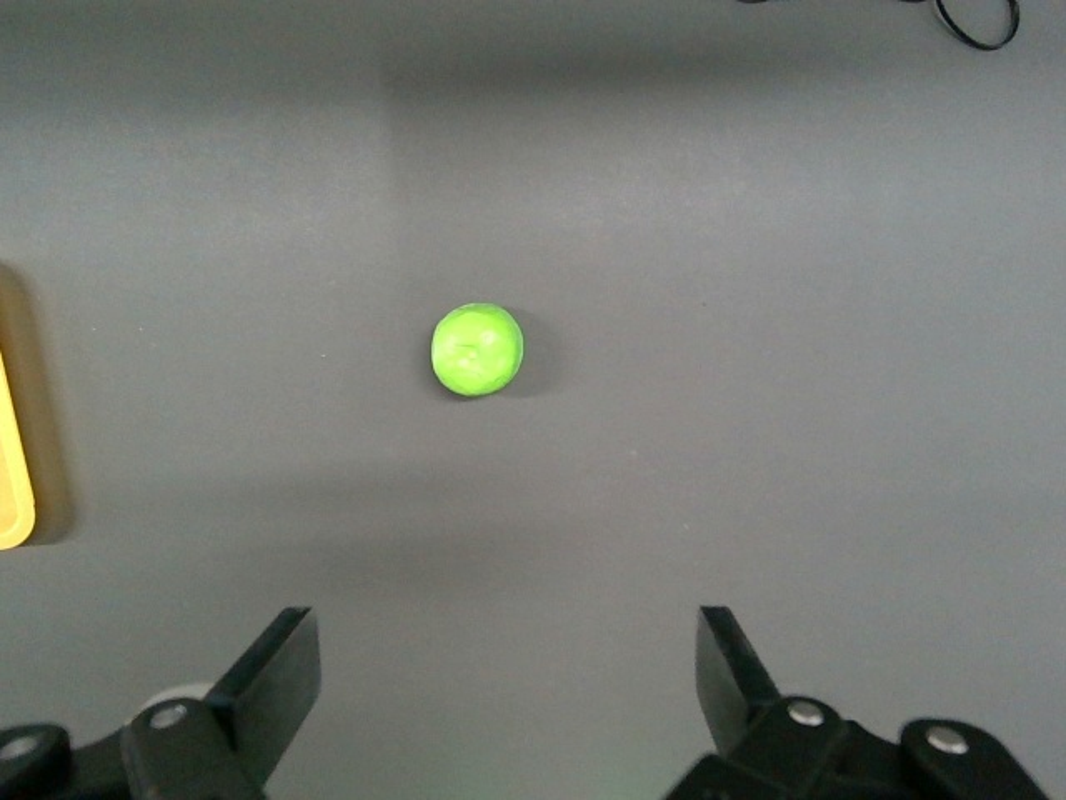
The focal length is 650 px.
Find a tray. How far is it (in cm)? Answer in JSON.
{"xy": [15, 475], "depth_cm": 57.2}
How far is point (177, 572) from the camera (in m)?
0.614
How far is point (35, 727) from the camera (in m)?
0.105
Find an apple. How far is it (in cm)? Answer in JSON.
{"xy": [478, 347], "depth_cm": 50.2}
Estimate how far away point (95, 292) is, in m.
0.566
